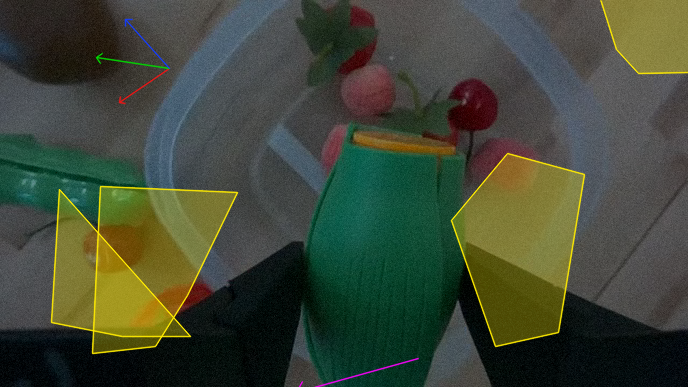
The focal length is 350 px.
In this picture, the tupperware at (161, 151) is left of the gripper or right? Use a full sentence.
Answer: For alignment with the tupperware at (161, 151), the direction of travel is left.
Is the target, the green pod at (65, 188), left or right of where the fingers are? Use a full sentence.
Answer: To center on the green pod at (65, 188), the arm must translate left.
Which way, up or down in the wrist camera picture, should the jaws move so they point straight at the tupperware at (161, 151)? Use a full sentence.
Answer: In the camera picture, the vertical way to aim at the tupperware at (161, 151) is up.
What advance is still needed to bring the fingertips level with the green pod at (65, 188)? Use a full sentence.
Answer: Along the tool axis, the green pod at (65, 188) sits beyond the tool tip by 4.6 cm.
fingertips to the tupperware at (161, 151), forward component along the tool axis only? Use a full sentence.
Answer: Looking down the gripper's axis, the fingertips are behind the tupperware at (161, 151) by 3.7 cm.
